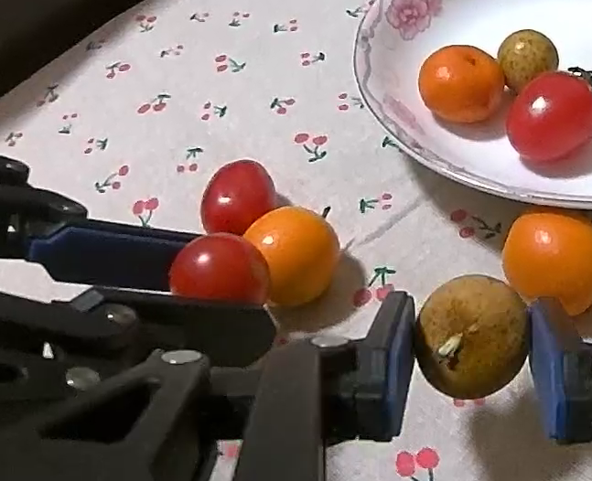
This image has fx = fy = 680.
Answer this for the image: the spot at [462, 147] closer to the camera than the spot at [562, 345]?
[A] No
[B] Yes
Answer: [A]
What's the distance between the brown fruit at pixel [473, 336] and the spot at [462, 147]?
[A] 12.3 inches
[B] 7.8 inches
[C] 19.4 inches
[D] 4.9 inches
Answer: [D]
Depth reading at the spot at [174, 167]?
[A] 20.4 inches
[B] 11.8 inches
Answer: [B]
